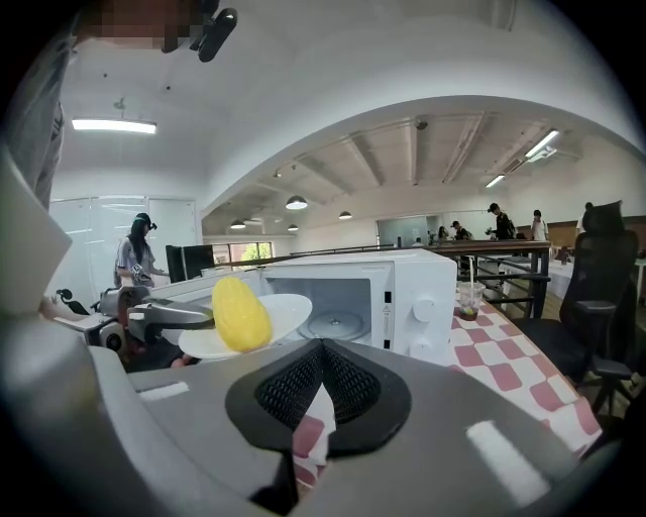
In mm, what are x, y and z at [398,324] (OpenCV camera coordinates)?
(126, 107, 231)

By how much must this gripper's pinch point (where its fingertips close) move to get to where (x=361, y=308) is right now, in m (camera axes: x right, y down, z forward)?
(0.149, 0.121, 0.433)

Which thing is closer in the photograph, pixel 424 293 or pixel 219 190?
pixel 424 293

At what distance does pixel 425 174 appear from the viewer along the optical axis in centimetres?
414.3

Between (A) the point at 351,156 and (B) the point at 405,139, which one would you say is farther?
(A) the point at 351,156

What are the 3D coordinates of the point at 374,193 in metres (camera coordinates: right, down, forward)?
(1.874, -2.458, 5.119)

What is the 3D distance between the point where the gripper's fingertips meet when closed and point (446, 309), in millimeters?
211

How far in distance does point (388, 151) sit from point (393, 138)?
515 mm

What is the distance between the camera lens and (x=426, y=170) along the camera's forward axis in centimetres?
392.5

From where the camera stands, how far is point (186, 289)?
9.43 inches

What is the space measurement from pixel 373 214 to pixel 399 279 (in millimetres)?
5517

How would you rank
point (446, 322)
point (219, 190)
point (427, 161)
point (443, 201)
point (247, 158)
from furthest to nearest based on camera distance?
point (443, 201)
point (427, 161)
point (219, 190)
point (247, 158)
point (446, 322)

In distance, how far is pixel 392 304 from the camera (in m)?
0.26

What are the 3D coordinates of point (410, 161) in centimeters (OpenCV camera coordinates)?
(258.2, -297.3, 370.1)

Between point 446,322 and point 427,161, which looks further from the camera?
point 427,161

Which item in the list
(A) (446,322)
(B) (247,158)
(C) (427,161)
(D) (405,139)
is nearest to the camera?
(A) (446,322)

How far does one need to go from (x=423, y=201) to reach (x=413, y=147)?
1987 mm

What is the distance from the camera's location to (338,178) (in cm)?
471.1

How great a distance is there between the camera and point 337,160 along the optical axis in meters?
3.81

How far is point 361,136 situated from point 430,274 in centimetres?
417.0

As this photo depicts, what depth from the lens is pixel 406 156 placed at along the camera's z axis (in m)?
3.52

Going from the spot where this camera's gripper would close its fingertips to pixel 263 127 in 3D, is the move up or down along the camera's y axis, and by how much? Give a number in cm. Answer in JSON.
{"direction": "up", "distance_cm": 179.1}

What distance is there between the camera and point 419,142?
288.2cm

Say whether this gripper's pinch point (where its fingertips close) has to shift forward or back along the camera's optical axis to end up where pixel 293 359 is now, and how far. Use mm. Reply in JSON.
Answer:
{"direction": "back", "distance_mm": 29}

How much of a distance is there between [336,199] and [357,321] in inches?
224.69

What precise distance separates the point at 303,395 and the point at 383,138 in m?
4.51

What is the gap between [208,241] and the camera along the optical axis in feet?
13.36
